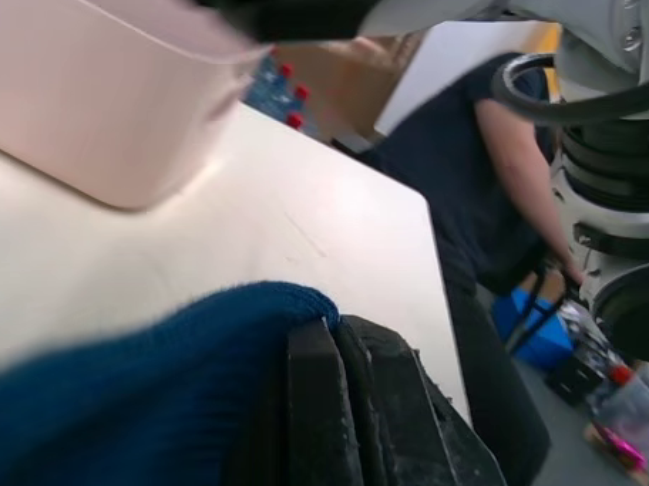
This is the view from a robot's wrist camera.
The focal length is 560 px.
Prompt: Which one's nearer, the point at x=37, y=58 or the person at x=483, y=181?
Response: The point at x=37, y=58

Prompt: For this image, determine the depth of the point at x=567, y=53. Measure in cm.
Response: Approximately 17.8cm

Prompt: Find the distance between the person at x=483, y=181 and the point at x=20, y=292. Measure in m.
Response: Approximately 0.924m

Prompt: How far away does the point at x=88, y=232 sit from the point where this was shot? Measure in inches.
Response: Approximately 11.0in

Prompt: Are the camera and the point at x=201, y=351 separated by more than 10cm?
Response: No

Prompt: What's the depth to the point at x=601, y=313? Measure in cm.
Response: Approximately 23.6cm

